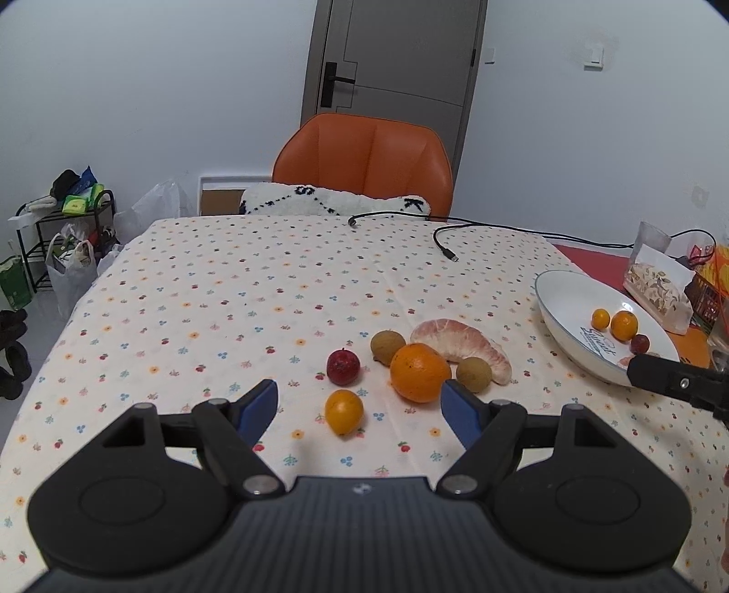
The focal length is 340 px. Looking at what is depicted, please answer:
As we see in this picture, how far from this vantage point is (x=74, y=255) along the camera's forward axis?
110.1cm

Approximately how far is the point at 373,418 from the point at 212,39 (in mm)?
1746

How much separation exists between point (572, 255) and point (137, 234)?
1638 mm

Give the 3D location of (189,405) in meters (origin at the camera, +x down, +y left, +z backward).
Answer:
(0.066, 0.115, -0.198)

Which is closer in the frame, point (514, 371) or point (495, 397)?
point (495, 397)

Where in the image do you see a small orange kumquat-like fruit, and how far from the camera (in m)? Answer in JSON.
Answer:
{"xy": [344, 412], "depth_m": 0.195}

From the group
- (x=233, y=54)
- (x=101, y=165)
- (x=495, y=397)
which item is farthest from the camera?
(x=101, y=165)

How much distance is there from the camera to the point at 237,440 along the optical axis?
76 mm

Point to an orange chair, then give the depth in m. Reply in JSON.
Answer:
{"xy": [365, 169], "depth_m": 0.892}

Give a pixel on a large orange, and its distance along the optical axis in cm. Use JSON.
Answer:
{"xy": [420, 373], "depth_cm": 21.3}

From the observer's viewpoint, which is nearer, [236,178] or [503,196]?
[503,196]

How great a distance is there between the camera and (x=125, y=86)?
109.5 cm

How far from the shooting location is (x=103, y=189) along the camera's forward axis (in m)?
1.259

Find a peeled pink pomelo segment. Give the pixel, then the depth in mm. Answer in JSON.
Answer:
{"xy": [460, 349], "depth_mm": 268}

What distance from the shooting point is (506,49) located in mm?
1184

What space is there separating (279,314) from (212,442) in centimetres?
22.7

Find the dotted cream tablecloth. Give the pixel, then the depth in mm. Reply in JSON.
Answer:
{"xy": [255, 292], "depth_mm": 320}

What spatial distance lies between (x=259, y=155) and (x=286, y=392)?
1.582 m

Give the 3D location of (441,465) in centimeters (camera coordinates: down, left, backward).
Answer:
(9.9, -4.9, -18.9)

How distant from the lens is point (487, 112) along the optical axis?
1432 millimetres

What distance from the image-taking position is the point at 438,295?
36.0 cm

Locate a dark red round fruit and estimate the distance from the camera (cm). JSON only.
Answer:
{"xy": [343, 366], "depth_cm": 23.0}

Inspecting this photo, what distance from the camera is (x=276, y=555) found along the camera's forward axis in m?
0.041
